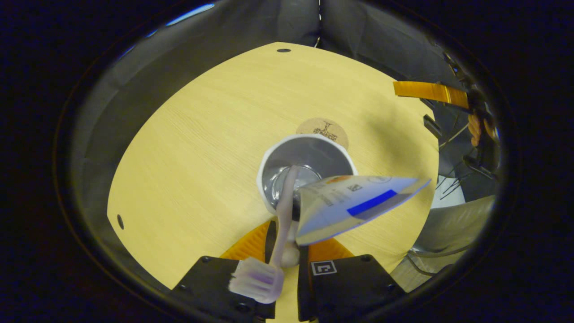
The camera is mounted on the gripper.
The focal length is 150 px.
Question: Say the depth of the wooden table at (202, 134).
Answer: ~10.2 inches

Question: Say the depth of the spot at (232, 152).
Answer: ~9.9 inches

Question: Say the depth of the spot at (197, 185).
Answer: ~8.8 inches

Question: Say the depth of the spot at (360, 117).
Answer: ~12.3 inches

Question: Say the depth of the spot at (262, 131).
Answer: ~10.8 inches

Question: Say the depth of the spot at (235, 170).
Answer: ~9.4 inches

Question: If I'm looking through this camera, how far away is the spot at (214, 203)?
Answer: ~8.4 inches

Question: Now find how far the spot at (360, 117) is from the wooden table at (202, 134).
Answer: ~14.8 inches

